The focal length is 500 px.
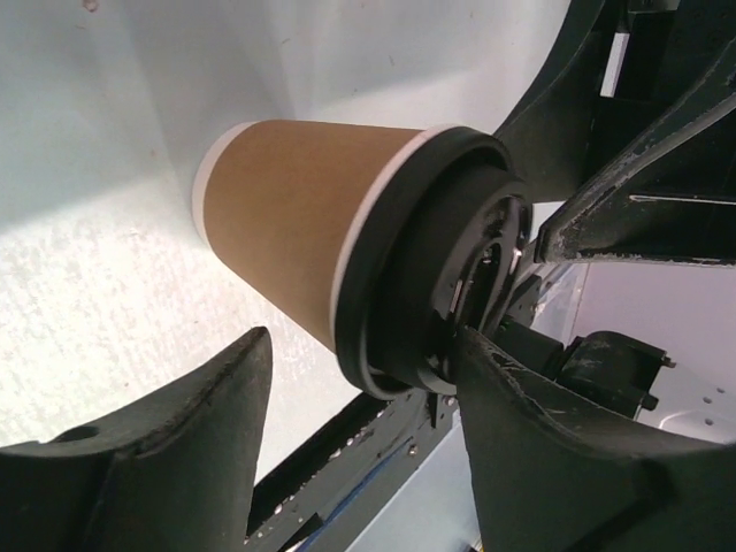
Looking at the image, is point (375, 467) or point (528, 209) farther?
point (375, 467)

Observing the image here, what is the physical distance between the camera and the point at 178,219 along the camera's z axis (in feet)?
0.614

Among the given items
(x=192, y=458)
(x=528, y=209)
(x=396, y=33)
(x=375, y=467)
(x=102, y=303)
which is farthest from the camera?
(x=375, y=467)

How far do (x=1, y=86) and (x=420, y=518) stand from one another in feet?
1.748

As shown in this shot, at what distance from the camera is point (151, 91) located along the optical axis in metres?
0.163

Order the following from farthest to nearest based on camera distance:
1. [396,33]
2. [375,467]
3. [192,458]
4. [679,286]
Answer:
[679,286]
[375,467]
[396,33]
[192,458]

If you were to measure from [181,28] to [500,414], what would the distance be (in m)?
0.156

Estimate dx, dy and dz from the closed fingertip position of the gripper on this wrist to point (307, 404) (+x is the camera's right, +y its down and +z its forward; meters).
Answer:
(-0.035, 0.059, 0.149)

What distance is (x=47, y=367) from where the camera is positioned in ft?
0.552

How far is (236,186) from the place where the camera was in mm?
165

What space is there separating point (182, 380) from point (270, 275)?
56mm

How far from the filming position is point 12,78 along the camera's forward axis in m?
0.133

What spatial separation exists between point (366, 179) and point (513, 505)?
0.083 m

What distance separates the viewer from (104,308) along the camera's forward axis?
177mm

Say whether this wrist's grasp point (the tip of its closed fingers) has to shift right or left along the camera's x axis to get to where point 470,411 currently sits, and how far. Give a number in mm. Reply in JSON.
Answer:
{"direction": "right", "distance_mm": 28}

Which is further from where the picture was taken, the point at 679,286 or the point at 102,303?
the point at 679,286

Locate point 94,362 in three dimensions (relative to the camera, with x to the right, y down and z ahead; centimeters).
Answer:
(-10.1, 3.2, 18.1)

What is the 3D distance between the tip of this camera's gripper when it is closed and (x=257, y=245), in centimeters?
4.4

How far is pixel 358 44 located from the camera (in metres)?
0.225

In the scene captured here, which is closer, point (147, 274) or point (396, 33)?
point (147, 274)

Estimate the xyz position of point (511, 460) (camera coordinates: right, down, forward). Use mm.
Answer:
(26, 33, 89)

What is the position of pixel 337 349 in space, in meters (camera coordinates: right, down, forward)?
(-0.008, 0.019, 0.132)

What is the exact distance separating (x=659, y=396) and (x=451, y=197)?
1.129 ft

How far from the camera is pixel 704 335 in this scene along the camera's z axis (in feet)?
2.158

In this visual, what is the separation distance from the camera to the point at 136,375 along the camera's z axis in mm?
197

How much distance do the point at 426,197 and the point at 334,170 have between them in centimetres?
2.9

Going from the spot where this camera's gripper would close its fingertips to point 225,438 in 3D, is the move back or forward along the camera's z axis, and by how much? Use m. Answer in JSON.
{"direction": "back", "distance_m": 0.051}
